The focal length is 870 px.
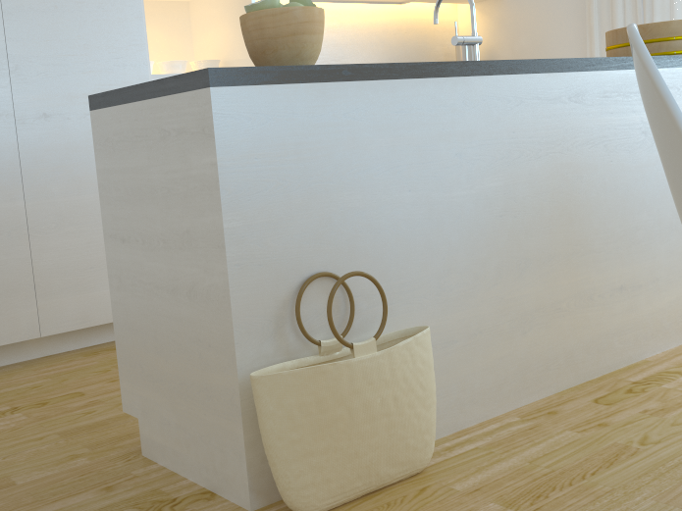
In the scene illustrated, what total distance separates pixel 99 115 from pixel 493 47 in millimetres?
3788

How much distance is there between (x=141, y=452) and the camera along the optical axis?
229 centimetres

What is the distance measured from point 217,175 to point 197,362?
45 cm

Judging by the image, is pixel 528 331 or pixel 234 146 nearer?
pixel 234 146

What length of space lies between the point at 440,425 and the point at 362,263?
50 centimetres

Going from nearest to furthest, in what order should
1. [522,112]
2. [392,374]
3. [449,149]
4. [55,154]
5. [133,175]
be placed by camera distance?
1. [392,374]
2. [133,175]
3. [449,149]
4. [522,112]
5. [55,154]

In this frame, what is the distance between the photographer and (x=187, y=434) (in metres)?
2.05

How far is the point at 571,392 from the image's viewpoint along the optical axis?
255 centimetres

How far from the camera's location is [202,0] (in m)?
4.28

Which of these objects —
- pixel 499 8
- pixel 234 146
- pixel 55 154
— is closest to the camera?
pixel 234 146

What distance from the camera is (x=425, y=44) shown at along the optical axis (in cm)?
549

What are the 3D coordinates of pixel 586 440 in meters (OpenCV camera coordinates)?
(0.59, 0.45, 2.17)

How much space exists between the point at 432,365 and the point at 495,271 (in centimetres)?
42

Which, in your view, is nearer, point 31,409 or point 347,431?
point 347,431

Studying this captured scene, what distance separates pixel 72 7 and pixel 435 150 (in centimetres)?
192

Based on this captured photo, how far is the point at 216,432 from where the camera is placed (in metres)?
1.95

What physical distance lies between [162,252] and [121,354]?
0.41m

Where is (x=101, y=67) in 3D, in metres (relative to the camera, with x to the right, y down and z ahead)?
(-0.98, -0.77, 3.49)

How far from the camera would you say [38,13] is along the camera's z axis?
10.8 feet

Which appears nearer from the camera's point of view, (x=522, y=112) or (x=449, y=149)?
(x=449, y=149)

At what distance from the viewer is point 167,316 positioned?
2.05 m

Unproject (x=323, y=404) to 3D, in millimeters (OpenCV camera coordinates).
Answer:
(-38, 309, 1814)

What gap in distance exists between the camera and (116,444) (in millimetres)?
2368
